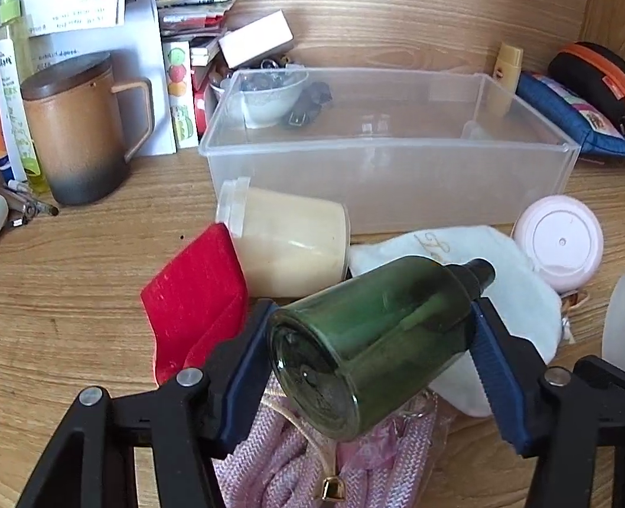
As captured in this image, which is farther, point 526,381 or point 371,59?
point 371,59

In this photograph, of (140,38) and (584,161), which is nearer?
(140,38)

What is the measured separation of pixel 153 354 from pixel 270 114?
0.255 meters

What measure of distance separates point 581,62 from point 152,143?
51.7 cm

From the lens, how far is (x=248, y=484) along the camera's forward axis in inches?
4.78

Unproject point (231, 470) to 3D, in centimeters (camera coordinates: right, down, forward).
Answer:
(-3.5, 8.4, 12.3)

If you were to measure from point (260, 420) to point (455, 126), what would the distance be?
1.129 ft

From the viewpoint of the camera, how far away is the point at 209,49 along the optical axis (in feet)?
0.979

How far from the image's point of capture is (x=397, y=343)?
8.1 cm

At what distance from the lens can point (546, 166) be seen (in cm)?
21.6

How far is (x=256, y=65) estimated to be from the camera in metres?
0.345

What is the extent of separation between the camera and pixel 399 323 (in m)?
0.084

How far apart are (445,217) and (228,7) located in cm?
27.3

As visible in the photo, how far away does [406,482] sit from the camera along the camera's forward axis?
0.374 ft

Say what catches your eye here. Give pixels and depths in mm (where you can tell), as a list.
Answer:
- dark green bottle (376, 339): 81 mm
- white bowl (269, 97): 331 mm
- red card (198, 298): 153 mm
- brown mug (74, 127): 233 mm
- clear plastic box (393, 162)
- desk (51, 292)

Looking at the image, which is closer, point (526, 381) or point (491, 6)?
point (526, 381)

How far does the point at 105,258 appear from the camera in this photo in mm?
239

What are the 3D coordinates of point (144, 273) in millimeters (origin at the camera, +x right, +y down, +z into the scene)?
(-115, 15, 230)
